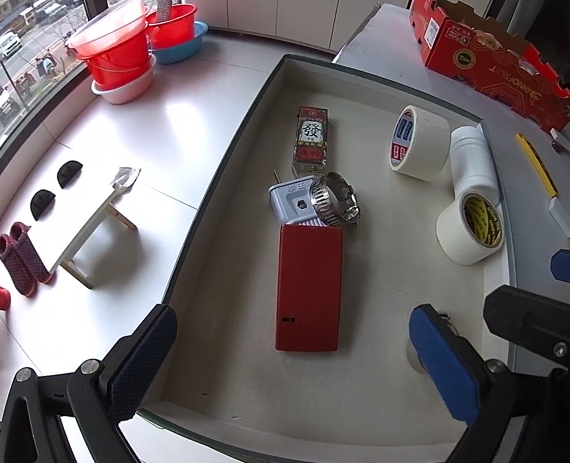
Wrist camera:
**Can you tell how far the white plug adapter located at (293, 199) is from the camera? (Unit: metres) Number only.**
0.166

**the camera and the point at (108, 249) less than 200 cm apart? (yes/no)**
Yes.

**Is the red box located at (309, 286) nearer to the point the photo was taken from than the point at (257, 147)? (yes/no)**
Yes.

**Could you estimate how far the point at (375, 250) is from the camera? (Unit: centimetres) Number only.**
17.4

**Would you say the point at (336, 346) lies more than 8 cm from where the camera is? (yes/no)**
Yes.

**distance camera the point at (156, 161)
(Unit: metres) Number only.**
0.865

